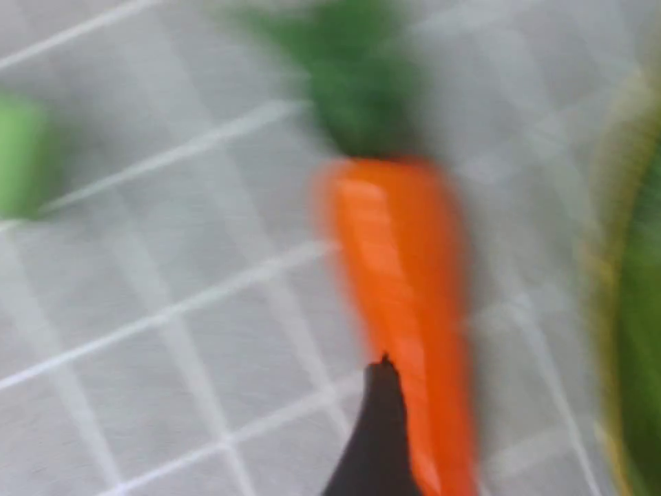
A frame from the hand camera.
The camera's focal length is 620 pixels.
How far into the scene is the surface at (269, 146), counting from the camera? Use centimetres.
Approx. 22.6 cm.
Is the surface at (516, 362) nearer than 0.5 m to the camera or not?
Yes.
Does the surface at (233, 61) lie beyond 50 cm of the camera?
No.
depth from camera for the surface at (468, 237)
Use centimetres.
Approx. 23.7 cm.
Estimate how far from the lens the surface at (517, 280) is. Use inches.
Approx. 9.4 in.
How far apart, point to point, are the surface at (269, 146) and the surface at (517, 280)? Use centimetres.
Approx. 10.6 cm.
